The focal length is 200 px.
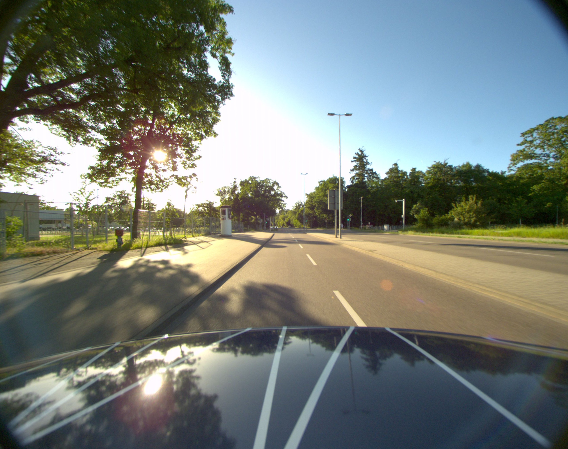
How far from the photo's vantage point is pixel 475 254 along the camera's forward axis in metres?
10.2

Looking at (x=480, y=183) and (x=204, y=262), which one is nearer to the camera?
(x=204, y=262)

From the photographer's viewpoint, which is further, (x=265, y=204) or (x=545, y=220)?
(x=545, y=220)

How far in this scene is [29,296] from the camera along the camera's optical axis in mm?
4469

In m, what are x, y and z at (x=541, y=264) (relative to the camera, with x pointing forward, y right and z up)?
(7.58, 9.75, -1.41)

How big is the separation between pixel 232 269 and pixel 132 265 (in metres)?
4.04

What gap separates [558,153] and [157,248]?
75466mm

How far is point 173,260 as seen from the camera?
9.10 meters

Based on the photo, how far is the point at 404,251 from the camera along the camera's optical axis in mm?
11870

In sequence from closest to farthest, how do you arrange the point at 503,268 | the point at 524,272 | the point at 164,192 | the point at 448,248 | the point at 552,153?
1. the point at 524,272
2. the point at 503,268
3. the point at 448,248
4. the point at 164,192
5. the point at 552,153

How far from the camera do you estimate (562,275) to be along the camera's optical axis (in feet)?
19.7

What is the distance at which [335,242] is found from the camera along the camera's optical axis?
17.8m

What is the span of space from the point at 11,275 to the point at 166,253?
520 cm

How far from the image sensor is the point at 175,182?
21.7 metres

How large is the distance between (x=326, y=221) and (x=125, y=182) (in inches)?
2641

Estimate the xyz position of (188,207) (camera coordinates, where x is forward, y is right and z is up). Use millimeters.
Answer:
(38328, -18496, 3729)

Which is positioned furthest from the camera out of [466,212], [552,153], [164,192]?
[552,153]

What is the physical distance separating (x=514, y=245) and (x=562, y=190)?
5466cm

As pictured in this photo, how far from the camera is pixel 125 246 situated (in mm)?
12500

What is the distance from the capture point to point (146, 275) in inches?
249

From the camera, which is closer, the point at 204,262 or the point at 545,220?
the point at 204,262

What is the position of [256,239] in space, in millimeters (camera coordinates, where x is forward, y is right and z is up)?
(23188, -3291, -1448)

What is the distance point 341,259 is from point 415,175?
2800 inches
